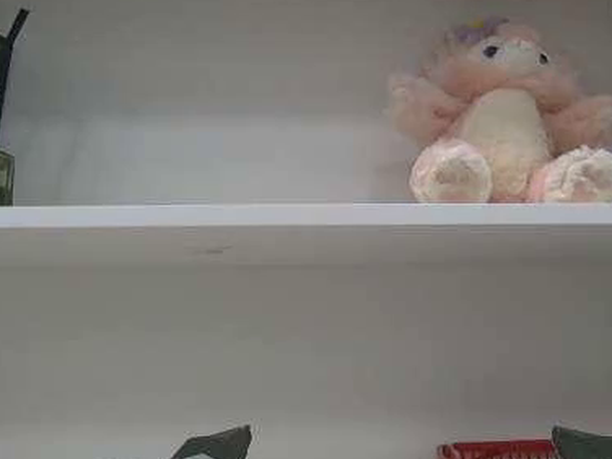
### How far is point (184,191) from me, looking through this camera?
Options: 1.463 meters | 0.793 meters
0.793 meters

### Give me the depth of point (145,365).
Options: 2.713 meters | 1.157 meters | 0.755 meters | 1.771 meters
0.755 meters

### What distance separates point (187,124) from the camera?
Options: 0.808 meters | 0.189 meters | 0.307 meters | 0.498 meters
0.808 meters

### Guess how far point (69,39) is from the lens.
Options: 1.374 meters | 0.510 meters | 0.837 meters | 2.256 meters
0.837 meters

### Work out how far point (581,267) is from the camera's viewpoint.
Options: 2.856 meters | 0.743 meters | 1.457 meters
0.743 meters

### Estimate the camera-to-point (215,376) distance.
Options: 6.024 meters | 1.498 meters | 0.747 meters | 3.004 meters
0.747 meters

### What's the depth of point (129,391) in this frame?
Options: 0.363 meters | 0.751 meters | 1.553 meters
0.751 meters

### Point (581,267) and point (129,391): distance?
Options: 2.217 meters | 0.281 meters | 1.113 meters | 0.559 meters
0.559 meters

